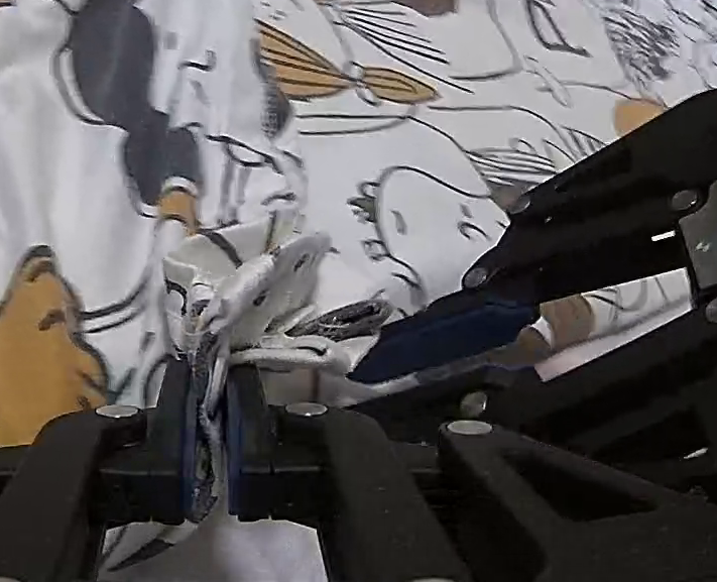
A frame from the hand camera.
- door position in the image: not in view
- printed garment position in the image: (31, 129)
